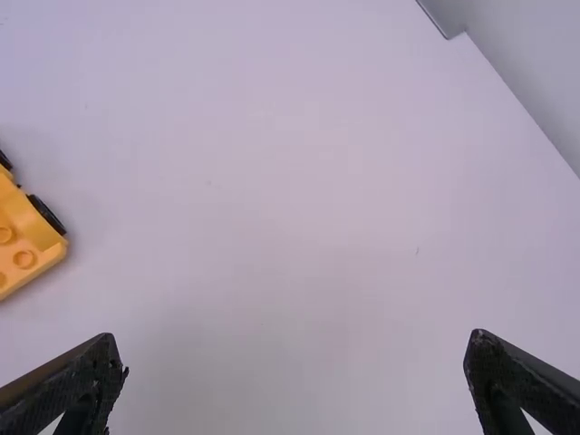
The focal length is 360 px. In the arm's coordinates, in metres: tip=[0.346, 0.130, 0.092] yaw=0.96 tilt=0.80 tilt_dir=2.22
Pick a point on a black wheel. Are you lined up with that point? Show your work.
Black wheel: at (41, 207)
Spot straight below the gripper: (231, 341)
Gap right in the picture ≈ -0.105 m
Gap up in the picture ≈ 0.068 m
Picture right, in the arm's axes = (cos(yaw), sin(yaw)) = (cos(0.96), sin(0.96)) = (0.574, 0.819)
Picture up, in the arm's axes = (-sin(yaw), cos(yaw)) = (-0.819, 0.574)
Move = gap right × picture right + gap up × picture up = -0.105 × (0.574, 0.819) + 0.068 × (-0.819, 0.574) = (-0.116, -0.047) m
New position = tip + move = (0.346, 0.130) + (-0.116, -0.047) = (0.230, 0.083) m
Length of the move = √((-0.116)² + (-0.047)²) = 0.125 m
Lined up (within 0.02 m)? 0.125 ≥ 0.02, so no
